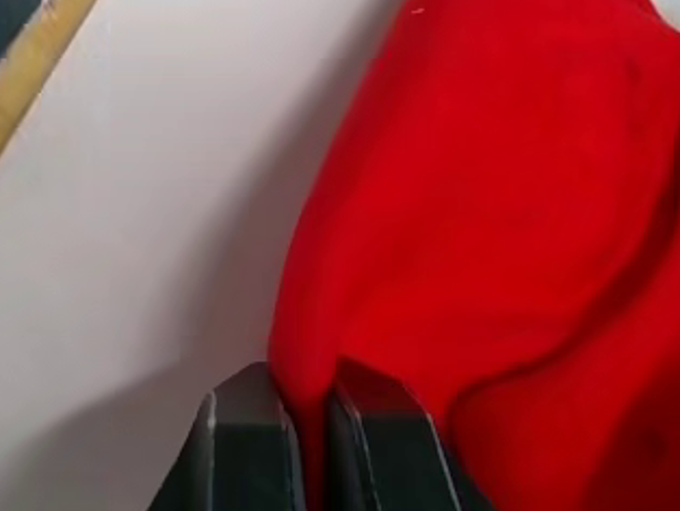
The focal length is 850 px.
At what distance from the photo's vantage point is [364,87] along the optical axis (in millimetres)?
127

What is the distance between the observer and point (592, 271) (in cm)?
14.4

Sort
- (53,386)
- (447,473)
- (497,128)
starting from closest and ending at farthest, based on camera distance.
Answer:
(447,473) → (53,386) → (497,128)

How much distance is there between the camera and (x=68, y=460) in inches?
3.90

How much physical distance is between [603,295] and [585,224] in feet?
0.041

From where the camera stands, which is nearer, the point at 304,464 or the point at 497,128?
the point at 304,464

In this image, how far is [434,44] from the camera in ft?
0.441

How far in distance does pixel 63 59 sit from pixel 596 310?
0.305 ft

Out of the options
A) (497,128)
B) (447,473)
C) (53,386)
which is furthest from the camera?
(497,128)

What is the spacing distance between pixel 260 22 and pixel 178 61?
2.1cm

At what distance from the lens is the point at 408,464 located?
7.1 cm

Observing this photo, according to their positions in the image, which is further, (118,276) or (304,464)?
(118,276)

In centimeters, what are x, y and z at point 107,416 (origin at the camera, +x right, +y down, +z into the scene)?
(-2.9, 2.0, 10.4)

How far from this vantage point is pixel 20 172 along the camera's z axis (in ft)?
0.371

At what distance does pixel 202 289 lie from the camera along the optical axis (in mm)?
119

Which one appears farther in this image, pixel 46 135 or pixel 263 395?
pixel 46 135

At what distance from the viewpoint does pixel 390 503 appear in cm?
6.7

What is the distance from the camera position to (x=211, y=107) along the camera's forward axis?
13.6cm

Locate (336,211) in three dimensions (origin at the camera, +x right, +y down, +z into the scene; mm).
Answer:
(-1, -5, 102)

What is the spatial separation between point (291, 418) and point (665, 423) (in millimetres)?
74

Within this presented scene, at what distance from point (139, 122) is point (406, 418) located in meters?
0.072

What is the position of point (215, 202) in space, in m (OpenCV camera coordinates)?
(-0.019, -0.008, 0.127)
